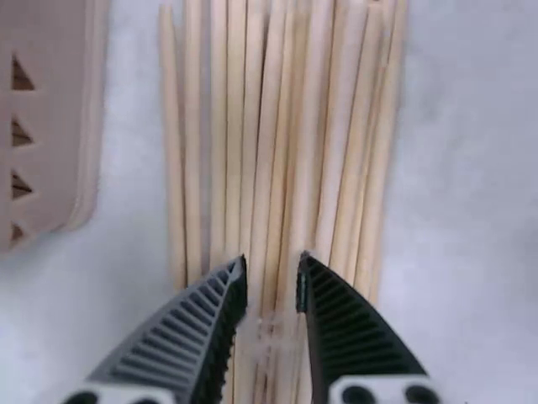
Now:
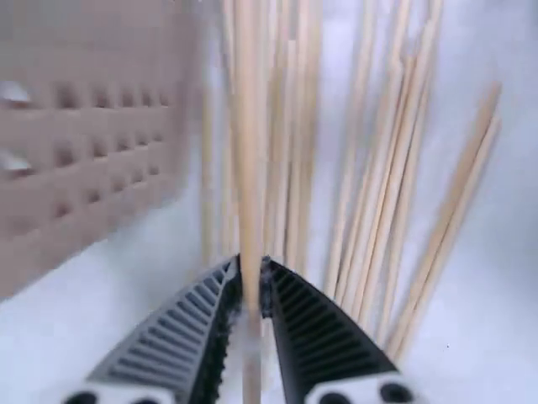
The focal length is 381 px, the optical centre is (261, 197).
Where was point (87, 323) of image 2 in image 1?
[12, 380]
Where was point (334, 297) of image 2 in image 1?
hidden
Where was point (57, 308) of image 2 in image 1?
out of view
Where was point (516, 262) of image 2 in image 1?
out of view
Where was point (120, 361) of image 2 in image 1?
on the gripper
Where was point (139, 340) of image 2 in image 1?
on the gripper
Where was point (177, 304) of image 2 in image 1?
on the gripper
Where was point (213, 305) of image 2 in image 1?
on the gripper
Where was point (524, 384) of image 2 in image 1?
out of view
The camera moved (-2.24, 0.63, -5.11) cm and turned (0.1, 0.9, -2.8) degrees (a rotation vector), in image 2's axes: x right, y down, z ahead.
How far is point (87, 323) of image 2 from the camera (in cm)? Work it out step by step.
In image 1: (12, 380)
Lens distortion: small
With the camera's turn undone = (12, 380) rotated by (-0.1, -0.9, 2.8) degrees = (-6, 370)
Disparity in x = -6 - 87 = -93 px
Pixels from centre = -6 - 261 = -267 px
Depth = (focal length × move right - pixels from centre × move ahead) / disparity = (381 × (-2.24) - (-267) × (-5.11)) / (-93) = (-853.44 - 1364.37) / (-93) = -2217.81 / (-93) = 23.8 cm
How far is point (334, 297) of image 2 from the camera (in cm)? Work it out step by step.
In image 1: hidden, so can't triangulate
Estimated depth ≈ 20.5 cm
